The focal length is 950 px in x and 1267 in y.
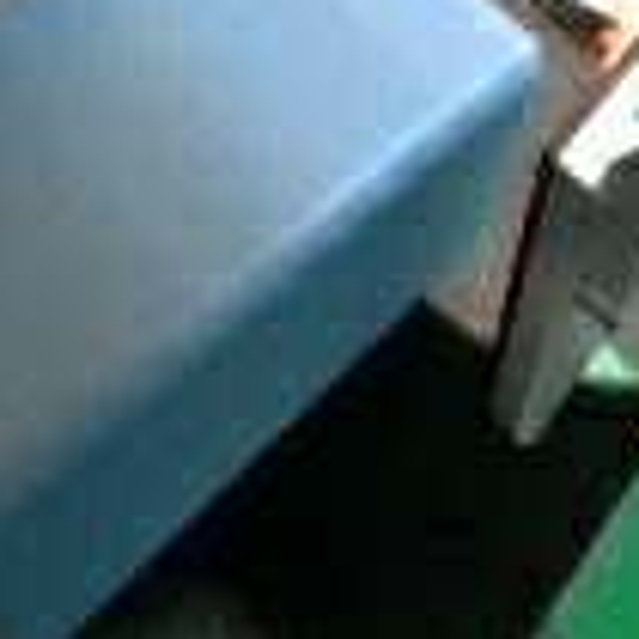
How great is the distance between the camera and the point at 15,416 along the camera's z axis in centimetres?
8.8

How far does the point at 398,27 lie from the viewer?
13.7cm

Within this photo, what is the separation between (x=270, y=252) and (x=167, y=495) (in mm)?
24

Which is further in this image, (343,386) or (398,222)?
(343,386)

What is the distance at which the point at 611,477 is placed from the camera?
0.140 m

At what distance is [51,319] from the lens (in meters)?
0.095

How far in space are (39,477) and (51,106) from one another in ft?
0.125

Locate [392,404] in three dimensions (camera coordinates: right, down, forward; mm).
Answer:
(11, 10, 154)

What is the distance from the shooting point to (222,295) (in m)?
0.103

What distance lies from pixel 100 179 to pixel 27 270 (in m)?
0.014

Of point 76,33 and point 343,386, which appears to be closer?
point 76,33

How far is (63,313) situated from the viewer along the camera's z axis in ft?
0.315

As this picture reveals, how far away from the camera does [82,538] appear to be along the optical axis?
9.9 cm

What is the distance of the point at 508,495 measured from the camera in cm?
14.6

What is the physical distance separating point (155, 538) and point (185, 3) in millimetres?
53

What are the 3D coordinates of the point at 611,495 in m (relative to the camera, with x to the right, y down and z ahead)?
(0.042, 0.019, 0.141)

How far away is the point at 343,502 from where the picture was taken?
157 millimetres

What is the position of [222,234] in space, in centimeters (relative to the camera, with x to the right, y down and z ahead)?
(-1.1, -0.7, 10.7)

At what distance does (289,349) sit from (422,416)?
40 mm

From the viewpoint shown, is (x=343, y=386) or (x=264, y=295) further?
(x=343, y=386)
